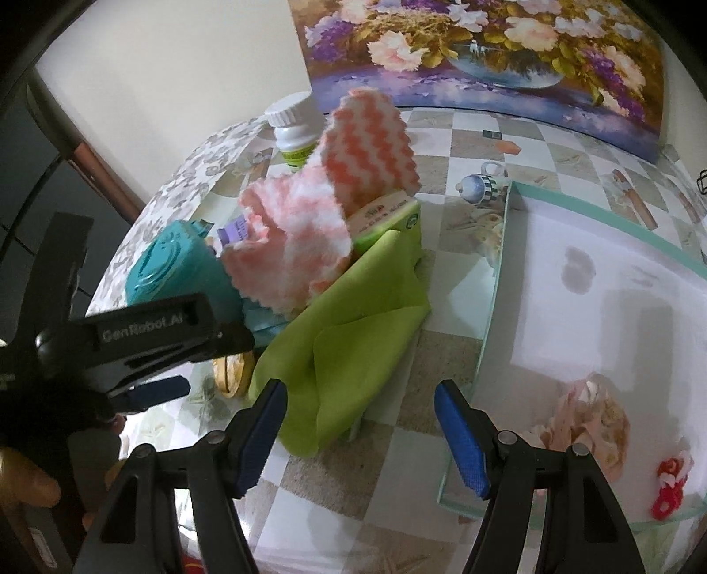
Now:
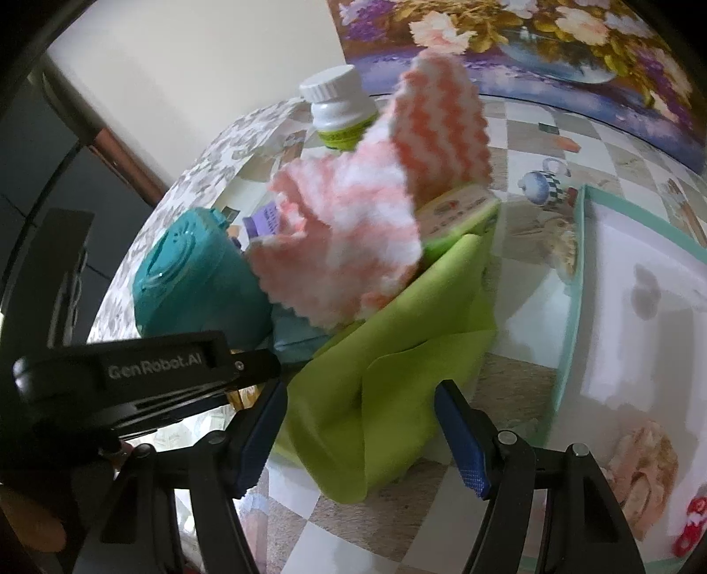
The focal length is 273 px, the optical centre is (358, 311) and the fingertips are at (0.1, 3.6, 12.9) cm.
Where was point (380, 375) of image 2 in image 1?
[327, 345]
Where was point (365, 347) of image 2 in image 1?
[313, 322]
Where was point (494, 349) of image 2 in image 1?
[427, 325]
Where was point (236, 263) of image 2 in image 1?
[213, 266]
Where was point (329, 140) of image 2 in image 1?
[290, 158]
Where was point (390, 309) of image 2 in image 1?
[330, 291]
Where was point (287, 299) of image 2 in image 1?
[254, 293]
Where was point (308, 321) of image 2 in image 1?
[271, 310]
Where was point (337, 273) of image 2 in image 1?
[292, 268]
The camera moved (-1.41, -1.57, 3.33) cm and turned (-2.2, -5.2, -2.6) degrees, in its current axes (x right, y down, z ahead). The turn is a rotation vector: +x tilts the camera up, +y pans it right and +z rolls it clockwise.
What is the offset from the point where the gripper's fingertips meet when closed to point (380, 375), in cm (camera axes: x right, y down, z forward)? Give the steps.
In image 1: (327, 345)
Lens distortion: small
With the camera's turn undone = (327, 345) rotated by (2.2, 5.2, 2.6) degrees = (351, 333)
Parallax in y = 333 - 375 = -42 px
Pixels from centre = 333 - 311 = 22 px
Depth = (focal length · move down - pixels from centre · move ahead) / parallax = (273 · (-1.57) - 22 · 3.33) / (-42) = (-428.61 - 73.26) / (-42) = -501.87 / (-42) = 11.9 cm
Right of the camera = (x - centre x) · depth / focal length = (380 - 358) · 11.9 / 273 = 1.0 cm
Down from the camera = (y - centre y) · depth / focal length = (375 - 311) · 11.9 / 273 = 2.8 cm
From the fingertips = (right, down, depth) - fingertips = (1.0, 2.8, 11.9) - (0.1, 3.6, 12.9) = (0.9, -0.8, -1.0) cm
If I closed now, would that point be between the fingertips? yes
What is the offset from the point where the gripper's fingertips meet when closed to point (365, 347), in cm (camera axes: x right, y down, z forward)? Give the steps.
In image 1: (313, 322)
Lens distortion: small
With the camera's turn undone = (313, 322) rotated by (2.2, 5.2, 2.6) degrees = (338, 310)
Parallax in y = 310 - 347 = -37 px
Pixels from centre = 310 - 311 = -1 px
Depth = (focal length · move down - pixels from centre · move ahead) / parallax = (273 · (-1.57) - (-1) · 3.33) / (-37) = (-428.61 - (-3.33)) / (-37) = -425.28 / (-37) = 11.5 cm
Right of the camera = (x - centre x) · depth / focal length = (365 - 358) · 11.5 / 273 = 0.3 cm
Down from the camera = (y - centre y) · depth / focal length = (347 - 311) · 11.5 / 273 = 1.5 cm
From the fingertips = (right, down, depth) - fingertips = (0.3, 1.5, 11.5) - (0.1, 3.6, 12.9) = (0.2, -2.1, -1.4) cm
If I closed now, would that point be between the fingertips? no
